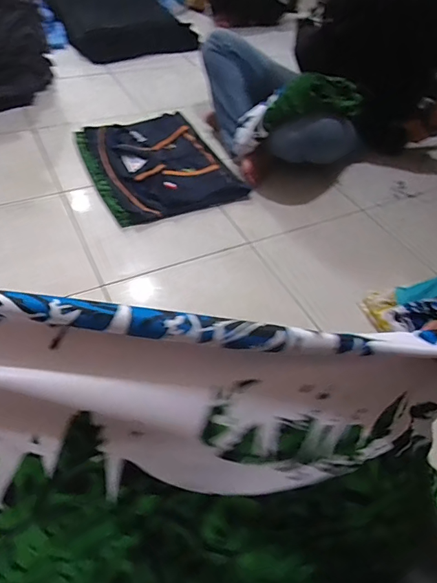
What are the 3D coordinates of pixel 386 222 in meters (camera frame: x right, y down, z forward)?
(0.480, -0.197, 1.186)

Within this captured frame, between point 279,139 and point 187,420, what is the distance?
100.2cm

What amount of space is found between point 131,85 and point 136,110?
1.057 feet

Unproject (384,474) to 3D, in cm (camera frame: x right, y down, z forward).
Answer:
(16.9, 18.6, 42.1)

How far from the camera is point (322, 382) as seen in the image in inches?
14.76

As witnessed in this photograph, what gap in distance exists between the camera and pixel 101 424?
28.9cm

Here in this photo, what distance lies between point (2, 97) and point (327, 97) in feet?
3.59

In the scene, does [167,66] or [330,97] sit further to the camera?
[167,66]

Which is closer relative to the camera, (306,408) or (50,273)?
(306,408)

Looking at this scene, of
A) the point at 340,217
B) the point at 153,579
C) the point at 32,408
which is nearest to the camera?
the point at 32,408

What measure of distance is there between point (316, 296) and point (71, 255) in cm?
61.4

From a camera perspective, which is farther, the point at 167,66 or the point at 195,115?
the point at 167,66

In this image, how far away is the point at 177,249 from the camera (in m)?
1.11

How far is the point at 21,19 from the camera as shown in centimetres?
130.5

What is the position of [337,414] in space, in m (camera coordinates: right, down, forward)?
(0.110, 0.113, 0.382)

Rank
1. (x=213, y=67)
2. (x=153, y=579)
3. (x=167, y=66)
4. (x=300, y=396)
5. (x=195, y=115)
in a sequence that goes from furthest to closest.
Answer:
(x=167, y=66), (x=195, y=115), (x=213, y=67), (x=300, y=396), (x=153, y=579)

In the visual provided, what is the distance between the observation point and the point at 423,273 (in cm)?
105.5

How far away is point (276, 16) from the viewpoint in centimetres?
221.7

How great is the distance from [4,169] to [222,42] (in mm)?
773

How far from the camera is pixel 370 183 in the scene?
1342 millimetres

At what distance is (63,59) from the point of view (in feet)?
5.72

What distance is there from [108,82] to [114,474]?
1.74 metres

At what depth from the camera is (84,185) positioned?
1.21 metres
